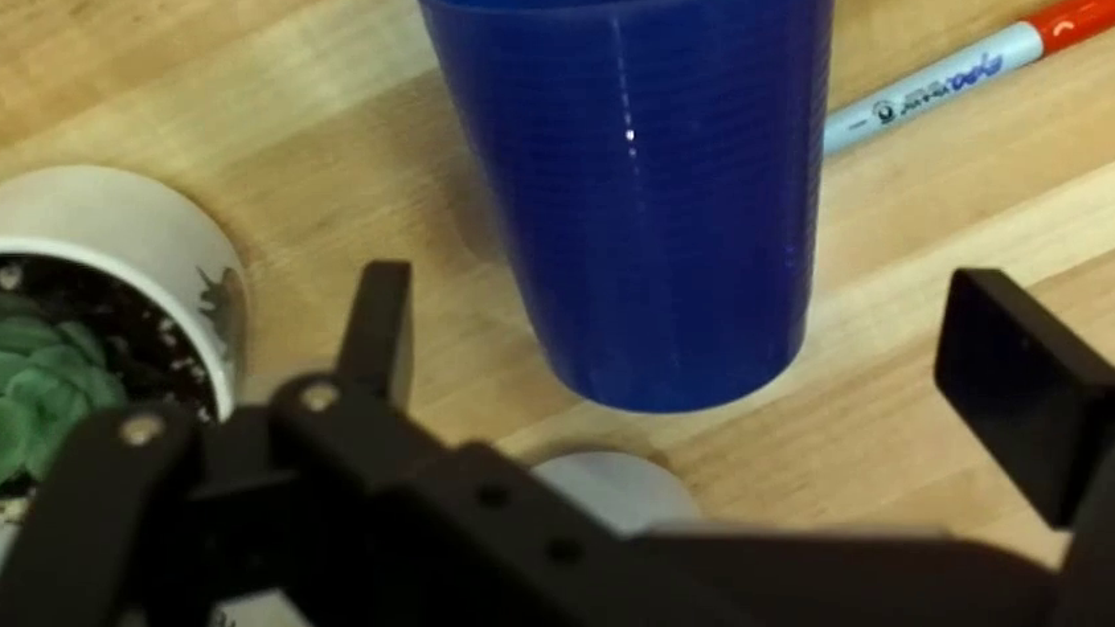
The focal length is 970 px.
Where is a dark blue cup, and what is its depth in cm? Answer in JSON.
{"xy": [647, 181], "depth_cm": 17.3}
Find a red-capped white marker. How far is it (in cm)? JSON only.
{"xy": [978, 65], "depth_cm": 24.5}
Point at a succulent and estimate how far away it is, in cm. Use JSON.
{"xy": [4, 380], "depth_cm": 20.5}
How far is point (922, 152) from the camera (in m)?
0.263
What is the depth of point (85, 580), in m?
0.084
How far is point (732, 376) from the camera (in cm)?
19.8
